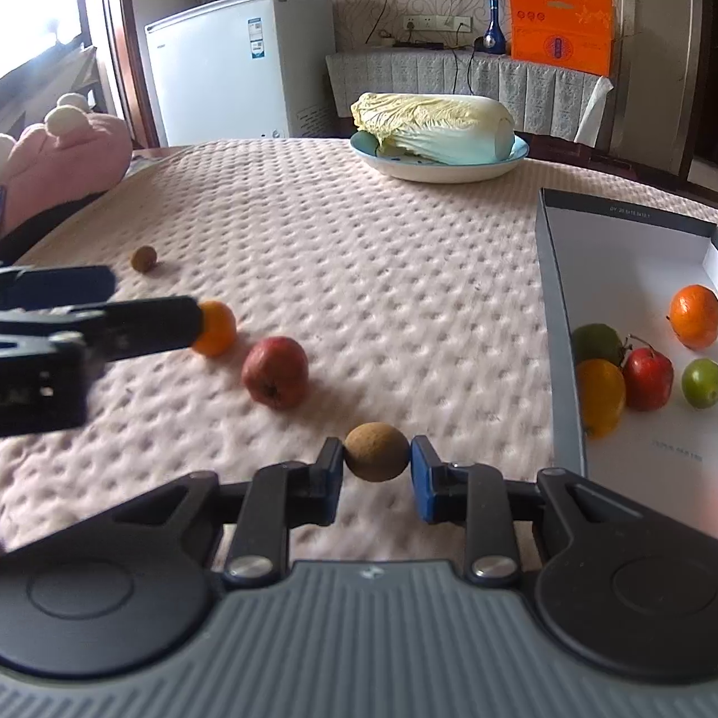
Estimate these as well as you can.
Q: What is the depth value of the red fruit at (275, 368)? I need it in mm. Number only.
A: 194
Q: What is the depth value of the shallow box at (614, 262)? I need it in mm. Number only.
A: 284
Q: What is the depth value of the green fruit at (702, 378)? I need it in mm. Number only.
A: 171
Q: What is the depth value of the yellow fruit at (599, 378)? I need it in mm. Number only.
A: 167
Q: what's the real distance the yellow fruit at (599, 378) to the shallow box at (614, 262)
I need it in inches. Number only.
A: 6.6
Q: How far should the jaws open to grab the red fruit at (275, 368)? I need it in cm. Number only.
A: 3.3
